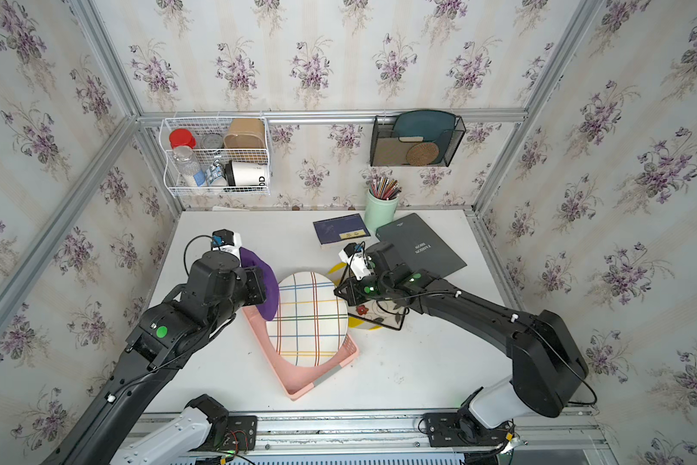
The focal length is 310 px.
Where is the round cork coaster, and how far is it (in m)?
(420, 154), 0.996 m
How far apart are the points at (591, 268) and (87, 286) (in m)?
1.259
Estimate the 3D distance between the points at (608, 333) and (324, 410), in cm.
69.9
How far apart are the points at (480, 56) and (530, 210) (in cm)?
49.1
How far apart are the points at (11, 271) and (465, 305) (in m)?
0.824
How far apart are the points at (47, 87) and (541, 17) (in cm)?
117.5
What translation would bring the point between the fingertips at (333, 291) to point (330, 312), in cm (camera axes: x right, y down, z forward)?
-1.0, 5.8, 0.7
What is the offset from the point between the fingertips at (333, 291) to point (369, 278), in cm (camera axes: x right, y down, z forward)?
8.0, -4.5, -9.9
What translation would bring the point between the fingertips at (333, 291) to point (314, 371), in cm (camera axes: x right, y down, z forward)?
-5.2, 20.8, -1.4
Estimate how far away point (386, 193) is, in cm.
110.5
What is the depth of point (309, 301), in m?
0.862
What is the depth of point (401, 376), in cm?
83.1
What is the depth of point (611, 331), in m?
0.729
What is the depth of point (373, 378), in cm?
83.2
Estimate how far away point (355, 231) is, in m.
1.141
